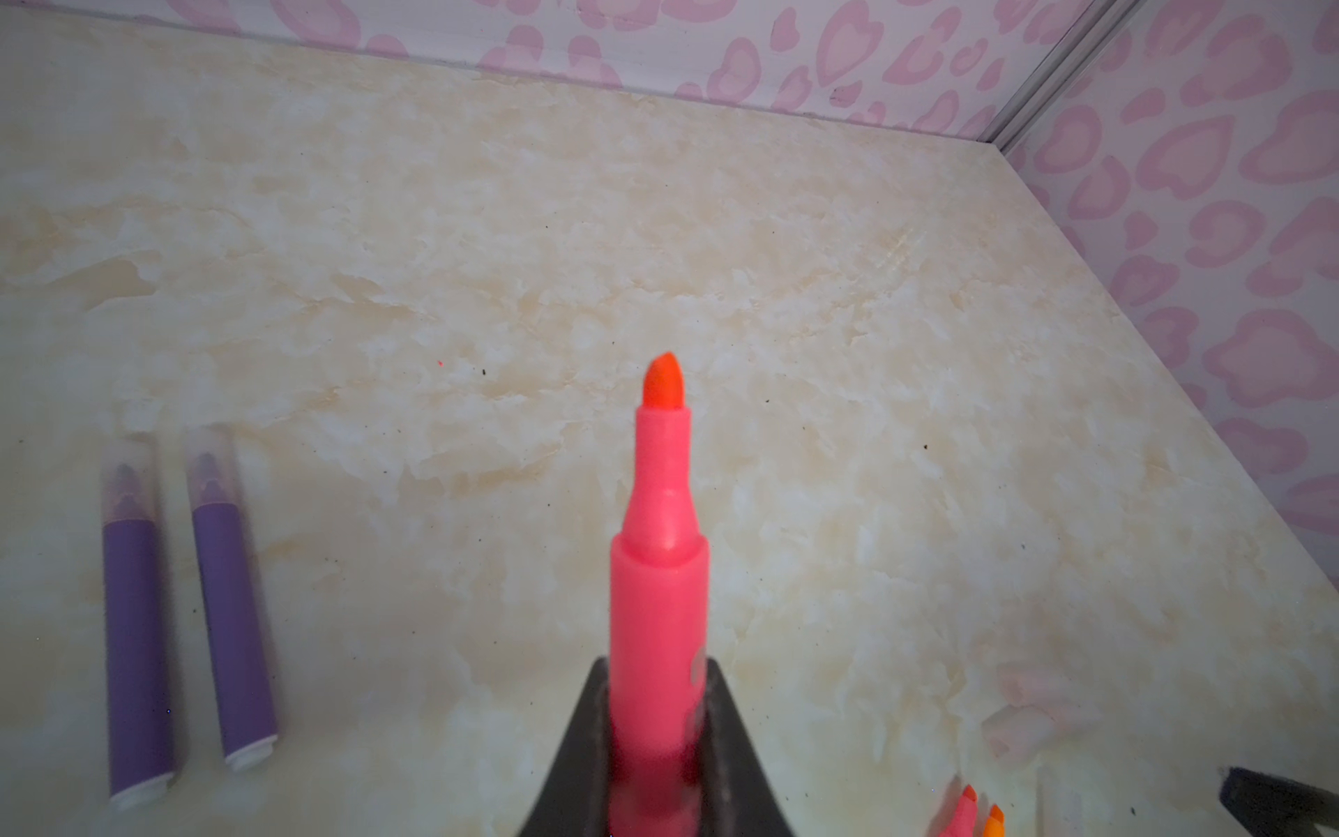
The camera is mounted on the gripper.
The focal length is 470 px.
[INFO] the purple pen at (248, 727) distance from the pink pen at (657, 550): 8 inches
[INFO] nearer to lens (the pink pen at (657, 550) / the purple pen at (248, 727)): the pink pen
